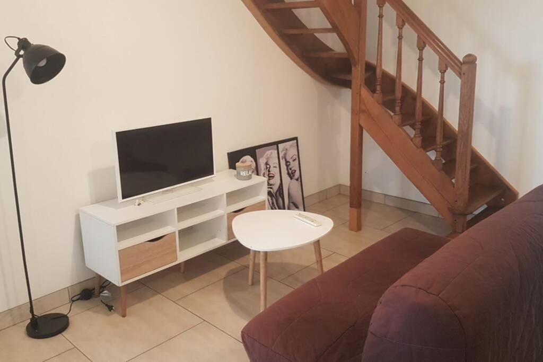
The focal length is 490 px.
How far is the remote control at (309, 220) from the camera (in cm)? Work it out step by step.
Opposite edges: (295, 214), (320, 225)
Actual size across the view ≈ 15.7 cm
Size in pixels = √((320 - 295)² + (225 - 214)²) = 27 px
Distance = focal length × actual size / size in pixels = 490 × 15.7 / 27 = 284.9 cm
